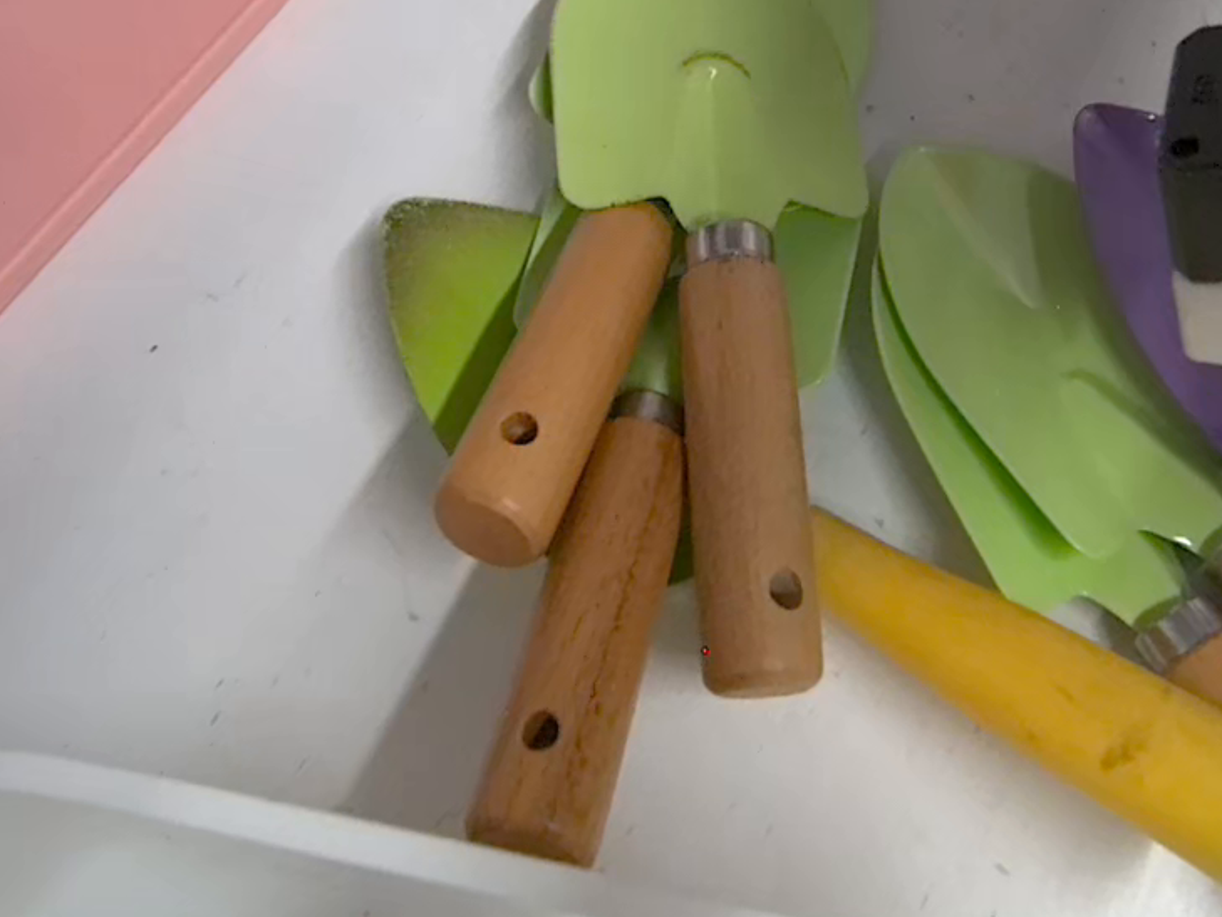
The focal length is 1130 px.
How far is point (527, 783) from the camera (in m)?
0.186
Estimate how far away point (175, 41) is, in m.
0.286
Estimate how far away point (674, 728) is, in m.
0.229
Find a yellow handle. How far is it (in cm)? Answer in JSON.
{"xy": [1165, 761], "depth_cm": 19.0}
